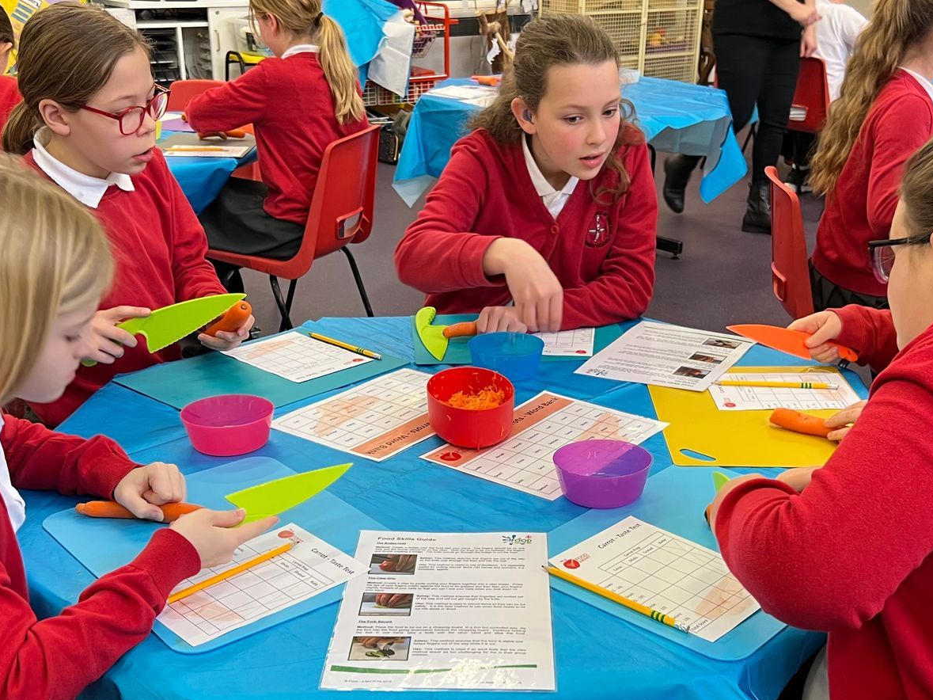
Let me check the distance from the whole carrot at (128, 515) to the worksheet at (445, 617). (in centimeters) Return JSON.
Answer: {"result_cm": 38.0}
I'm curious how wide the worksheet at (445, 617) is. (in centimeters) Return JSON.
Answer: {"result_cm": 19.8}
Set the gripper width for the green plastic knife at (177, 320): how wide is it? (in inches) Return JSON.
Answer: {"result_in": 1.8}
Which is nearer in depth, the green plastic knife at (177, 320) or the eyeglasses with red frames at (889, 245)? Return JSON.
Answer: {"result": "eyeglasses with red frames"}
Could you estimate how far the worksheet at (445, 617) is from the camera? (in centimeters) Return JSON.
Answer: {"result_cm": 129.0}
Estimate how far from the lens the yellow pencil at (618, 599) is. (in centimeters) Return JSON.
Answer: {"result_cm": 130.5}
